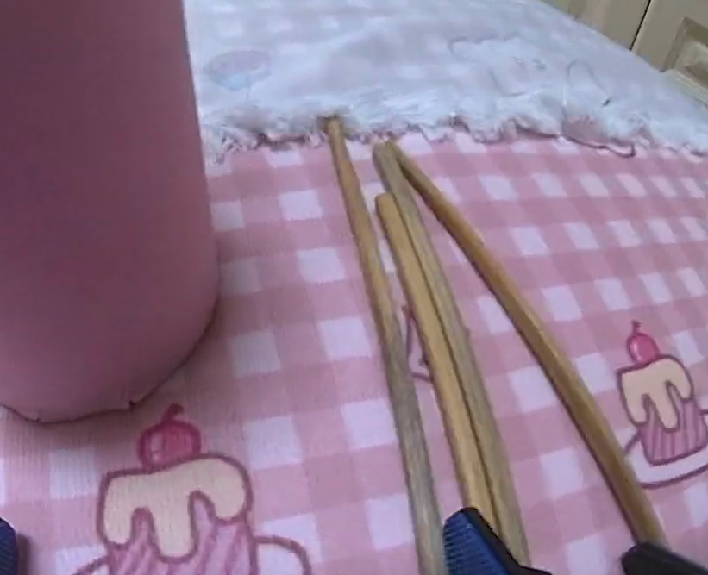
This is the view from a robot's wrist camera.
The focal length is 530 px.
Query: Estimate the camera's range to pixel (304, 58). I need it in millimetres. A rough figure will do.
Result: about 216 mm
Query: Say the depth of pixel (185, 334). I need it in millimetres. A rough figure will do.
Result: about 123 mm
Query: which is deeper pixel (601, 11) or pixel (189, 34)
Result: pixel (601, 11)
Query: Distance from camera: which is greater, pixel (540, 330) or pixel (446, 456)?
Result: pixel (540, 330)
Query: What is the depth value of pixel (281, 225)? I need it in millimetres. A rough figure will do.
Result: about 159 mm
